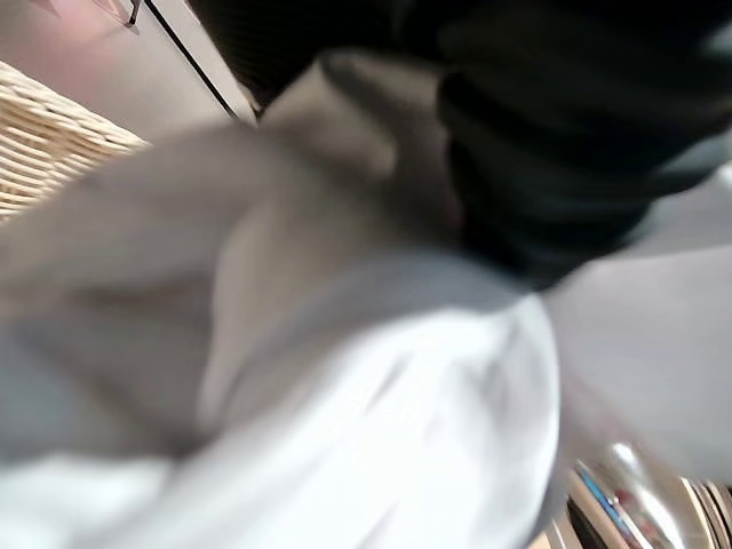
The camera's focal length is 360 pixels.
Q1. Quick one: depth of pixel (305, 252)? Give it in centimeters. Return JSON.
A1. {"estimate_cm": 7.3}

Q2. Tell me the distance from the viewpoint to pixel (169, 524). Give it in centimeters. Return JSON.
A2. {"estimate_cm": 6.0}

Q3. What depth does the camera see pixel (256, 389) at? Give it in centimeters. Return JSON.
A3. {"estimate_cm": 6.6}

